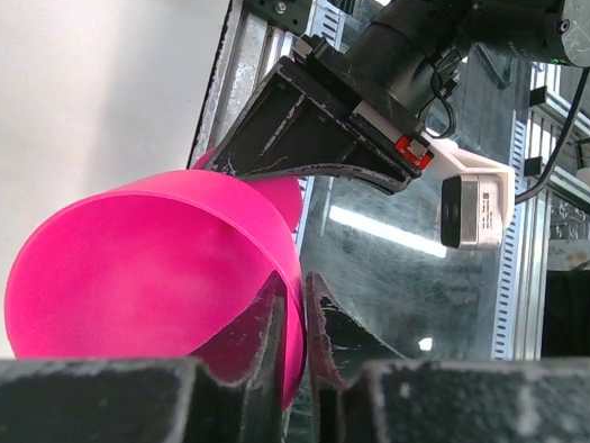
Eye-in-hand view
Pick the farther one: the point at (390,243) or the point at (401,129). The point at (390,243)
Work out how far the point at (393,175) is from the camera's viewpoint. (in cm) 23.9 centimeters
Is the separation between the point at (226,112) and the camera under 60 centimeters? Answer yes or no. Yes
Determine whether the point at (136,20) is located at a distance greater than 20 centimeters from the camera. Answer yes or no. Yes
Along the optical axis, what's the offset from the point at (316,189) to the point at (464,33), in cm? -22.5 centimeters
